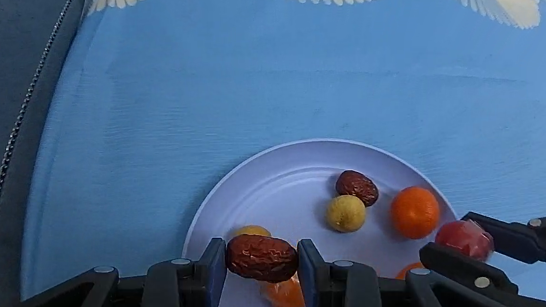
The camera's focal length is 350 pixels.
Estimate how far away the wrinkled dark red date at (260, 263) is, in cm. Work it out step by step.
True size ≈ 1.8 cm
Edge pixels: (258, 280), (265, 236)
Apparent size = sqrt((265 - 258)^2 + (280 - 236)^2) = 45 px
Distance from the camera = focal length * true size / apparent size = 350 * 1.8 / 45 = 14.0 cm
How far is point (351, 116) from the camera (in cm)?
31.2
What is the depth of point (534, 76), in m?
0.361
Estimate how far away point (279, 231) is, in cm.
24.1
